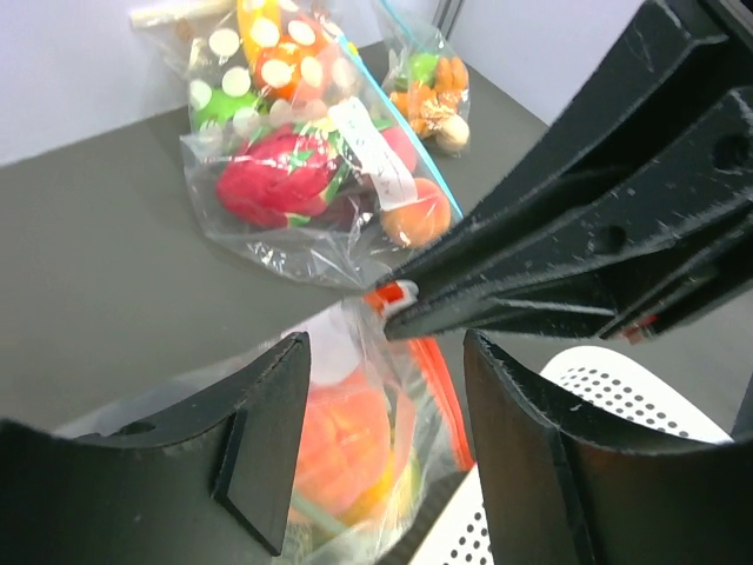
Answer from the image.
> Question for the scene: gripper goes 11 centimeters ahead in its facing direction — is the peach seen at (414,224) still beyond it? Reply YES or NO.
YES
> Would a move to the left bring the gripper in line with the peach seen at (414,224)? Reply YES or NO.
NO
